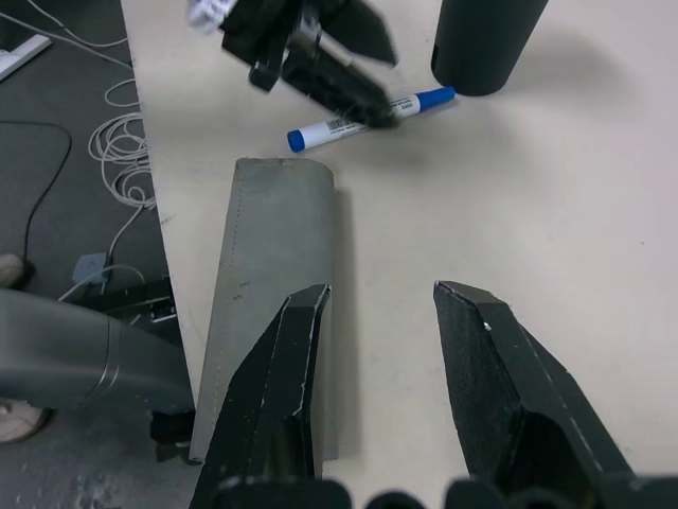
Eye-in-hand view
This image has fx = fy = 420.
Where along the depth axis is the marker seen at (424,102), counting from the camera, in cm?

26.3 cm.

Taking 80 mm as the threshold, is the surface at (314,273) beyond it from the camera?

Yes.

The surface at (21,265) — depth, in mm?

913 mm.

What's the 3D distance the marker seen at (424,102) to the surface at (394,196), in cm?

7.3 cm.

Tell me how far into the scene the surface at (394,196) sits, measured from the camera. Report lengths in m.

0.236 m.

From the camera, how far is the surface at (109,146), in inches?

44.8 in.

